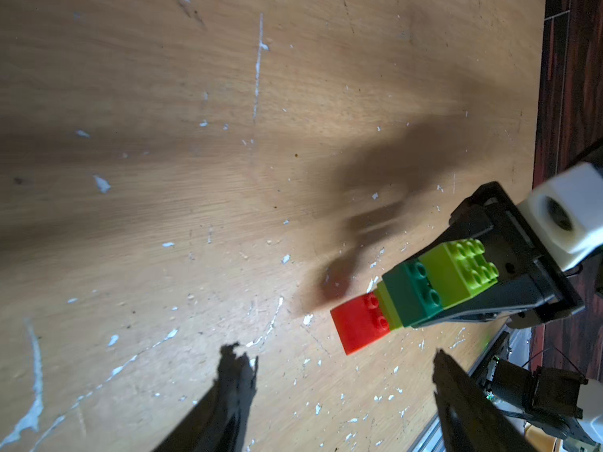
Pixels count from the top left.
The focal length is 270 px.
how much further does the gripper need to advance to be level with the lime green studded brick near x=461, y=275
(Unit: m)
0.073
How much do the fingers need to go left or right to get in line with the lime green studded brick near x=461, y=275, in m? Use signs: + is right.
0.077
